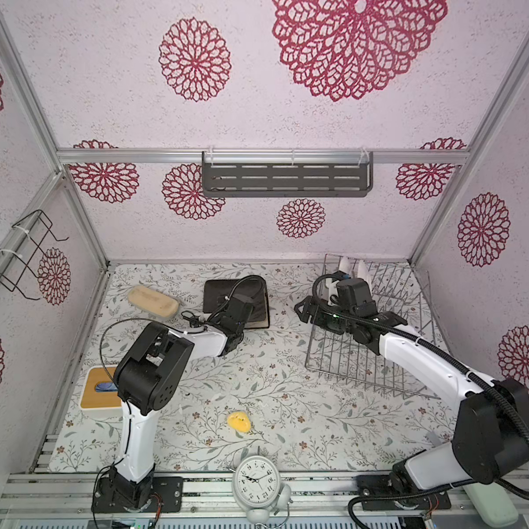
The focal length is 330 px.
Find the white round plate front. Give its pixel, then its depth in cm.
(345, 262), 100.8 cm
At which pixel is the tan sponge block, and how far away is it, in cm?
(145, 298), 107.6 cm
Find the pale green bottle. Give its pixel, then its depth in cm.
(493, 504), 71.8 cm
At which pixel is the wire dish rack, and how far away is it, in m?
(407, 292), 1.150 m
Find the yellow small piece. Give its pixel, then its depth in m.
(239, 420), 0.840 m
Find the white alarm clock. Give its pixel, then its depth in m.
(256, 486), 0.732 m
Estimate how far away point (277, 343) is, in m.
1.025
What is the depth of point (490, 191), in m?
0.909
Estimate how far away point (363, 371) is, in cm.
95.4
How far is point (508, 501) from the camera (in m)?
0.720
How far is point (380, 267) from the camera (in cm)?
123.0
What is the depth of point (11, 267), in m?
0.740
